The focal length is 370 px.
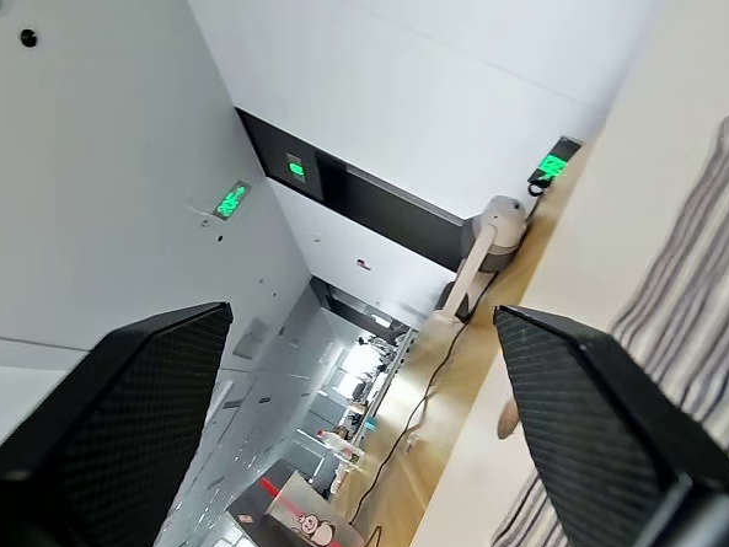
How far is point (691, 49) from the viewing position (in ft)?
1.249

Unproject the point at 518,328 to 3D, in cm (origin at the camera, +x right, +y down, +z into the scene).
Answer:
(3.5, 1.3, 8.4)

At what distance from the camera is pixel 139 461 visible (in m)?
0.062

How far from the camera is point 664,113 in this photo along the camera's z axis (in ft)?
1.188

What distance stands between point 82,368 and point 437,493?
418 millimetres

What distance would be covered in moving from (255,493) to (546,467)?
668 mm

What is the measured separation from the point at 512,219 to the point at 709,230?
17.74 inches

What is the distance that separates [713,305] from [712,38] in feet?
1.089

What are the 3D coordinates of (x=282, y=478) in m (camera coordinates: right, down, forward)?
(-0.155, 0.388, 0.684)

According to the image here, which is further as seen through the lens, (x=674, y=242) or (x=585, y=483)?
(x=674, y=242)

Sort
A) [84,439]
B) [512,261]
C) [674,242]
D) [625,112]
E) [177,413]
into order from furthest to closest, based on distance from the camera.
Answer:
[512,261], [625,112], [674,242], [177,413], [84,439]

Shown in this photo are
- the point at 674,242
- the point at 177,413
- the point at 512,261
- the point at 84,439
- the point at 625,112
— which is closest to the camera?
the point at 84,439

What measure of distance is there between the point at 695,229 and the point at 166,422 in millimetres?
279

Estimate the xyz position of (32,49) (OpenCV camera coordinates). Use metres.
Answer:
(-1.280, -0.863, 1.479)

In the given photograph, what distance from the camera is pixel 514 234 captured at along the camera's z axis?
64.5cm

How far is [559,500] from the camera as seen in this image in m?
0.069

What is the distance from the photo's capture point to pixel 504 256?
0.660m

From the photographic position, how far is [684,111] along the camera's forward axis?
0.324 m

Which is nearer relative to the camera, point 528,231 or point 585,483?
point 585,483

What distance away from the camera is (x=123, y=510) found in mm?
58

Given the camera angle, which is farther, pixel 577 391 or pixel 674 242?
pixel 674 242

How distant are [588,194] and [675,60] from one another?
15.9cm

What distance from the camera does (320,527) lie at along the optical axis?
23.45 inches
